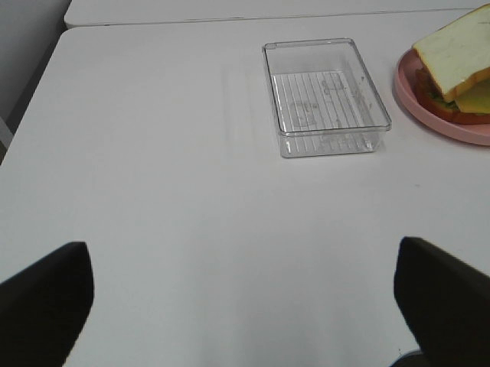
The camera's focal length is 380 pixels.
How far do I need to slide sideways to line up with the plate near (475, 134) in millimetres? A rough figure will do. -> 284 mm right.
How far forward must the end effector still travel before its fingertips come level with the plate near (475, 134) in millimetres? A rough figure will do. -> 337 mm.
